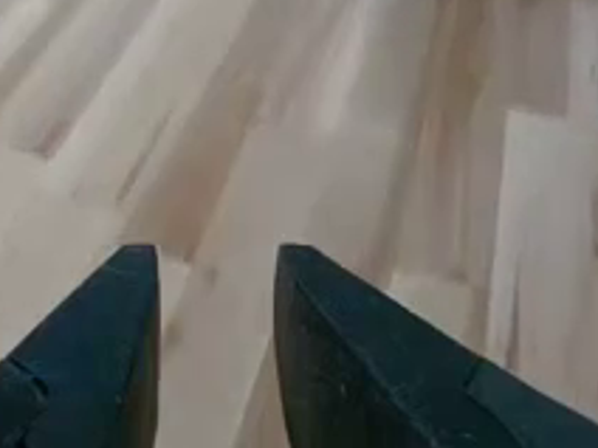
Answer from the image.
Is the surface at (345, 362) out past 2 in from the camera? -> Yes
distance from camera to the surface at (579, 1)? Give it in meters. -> About 0.636 m
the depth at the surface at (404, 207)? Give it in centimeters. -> About 47.3 cm
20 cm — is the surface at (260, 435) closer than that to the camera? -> No
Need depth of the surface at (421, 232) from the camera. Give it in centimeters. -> About 46.1 cm
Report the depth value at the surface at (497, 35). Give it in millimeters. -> About 594 mm
